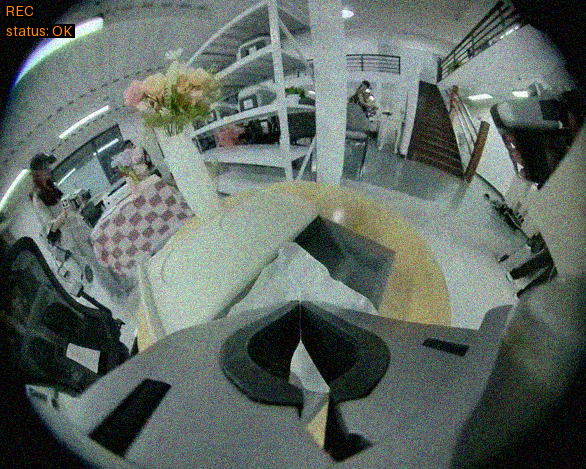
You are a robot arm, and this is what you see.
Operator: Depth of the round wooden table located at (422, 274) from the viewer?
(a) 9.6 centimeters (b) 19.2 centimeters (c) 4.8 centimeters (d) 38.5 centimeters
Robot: (b)
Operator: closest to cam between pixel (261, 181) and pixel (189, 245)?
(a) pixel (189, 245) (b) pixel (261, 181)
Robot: (a)
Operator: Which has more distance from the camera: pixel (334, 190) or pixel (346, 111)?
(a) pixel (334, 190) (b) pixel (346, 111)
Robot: (b)
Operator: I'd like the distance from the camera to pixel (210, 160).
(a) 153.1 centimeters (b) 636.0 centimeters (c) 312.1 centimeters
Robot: (a)
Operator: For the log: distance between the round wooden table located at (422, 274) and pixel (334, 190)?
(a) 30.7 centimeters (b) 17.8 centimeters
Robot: (a)
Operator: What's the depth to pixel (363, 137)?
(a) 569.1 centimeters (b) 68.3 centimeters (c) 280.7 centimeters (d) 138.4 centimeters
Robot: (d)
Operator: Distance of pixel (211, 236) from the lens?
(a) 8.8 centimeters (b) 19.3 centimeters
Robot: (b)
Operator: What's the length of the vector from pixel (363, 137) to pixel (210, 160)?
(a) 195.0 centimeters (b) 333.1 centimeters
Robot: (a)
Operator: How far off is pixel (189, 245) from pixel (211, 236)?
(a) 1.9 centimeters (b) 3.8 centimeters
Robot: (b)
